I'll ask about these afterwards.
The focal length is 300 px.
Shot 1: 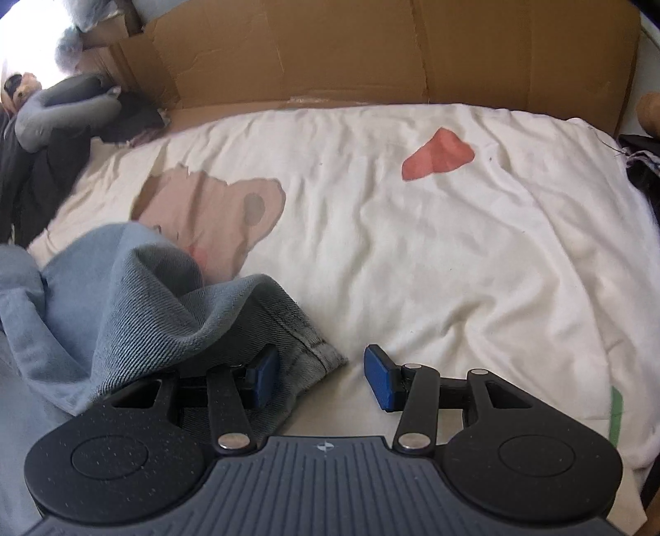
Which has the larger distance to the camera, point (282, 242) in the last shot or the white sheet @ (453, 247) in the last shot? point (282, 242) in the last shot
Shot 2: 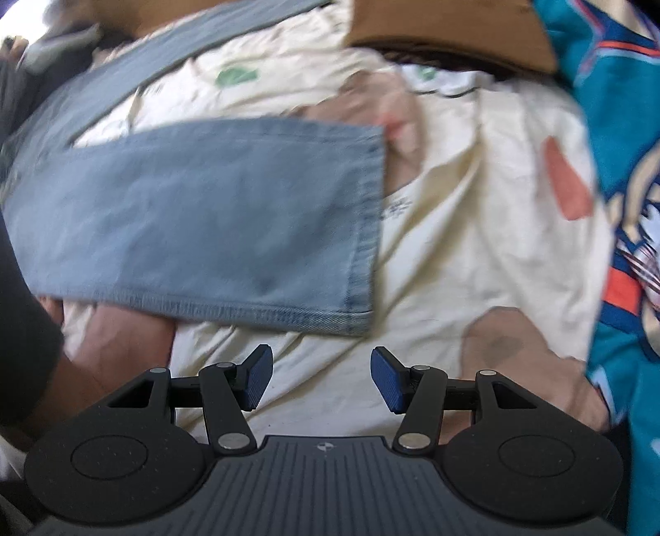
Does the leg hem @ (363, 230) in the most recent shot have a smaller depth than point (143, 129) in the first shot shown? Yes.
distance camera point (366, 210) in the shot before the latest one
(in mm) 216
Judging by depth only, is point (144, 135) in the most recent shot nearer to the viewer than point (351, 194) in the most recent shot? No.
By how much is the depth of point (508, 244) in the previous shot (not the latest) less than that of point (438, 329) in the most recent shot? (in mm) 62
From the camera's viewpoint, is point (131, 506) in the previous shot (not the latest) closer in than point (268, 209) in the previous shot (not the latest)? Yes.
